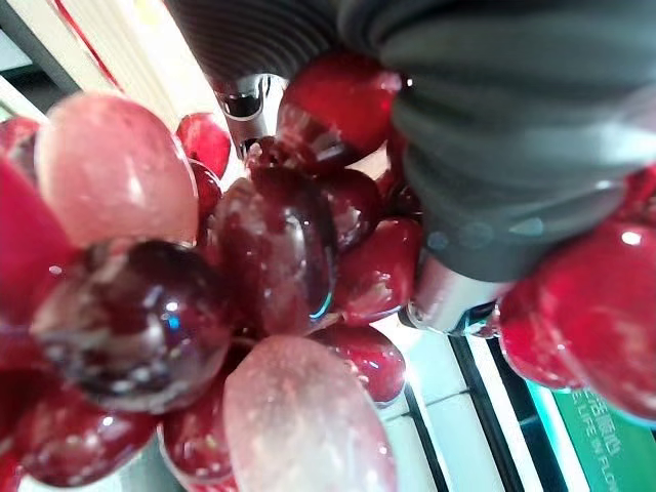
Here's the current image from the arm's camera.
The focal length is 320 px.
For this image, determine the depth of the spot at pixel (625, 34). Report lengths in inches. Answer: 1.4 inches
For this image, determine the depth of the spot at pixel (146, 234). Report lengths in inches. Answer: 2.6 inches
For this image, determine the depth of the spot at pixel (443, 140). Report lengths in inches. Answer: 2.0 inches
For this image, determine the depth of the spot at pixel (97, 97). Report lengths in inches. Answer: 2.6 inches
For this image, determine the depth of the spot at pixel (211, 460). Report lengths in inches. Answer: 2.5 inches
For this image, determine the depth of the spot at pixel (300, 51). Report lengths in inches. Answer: 2.6 inches
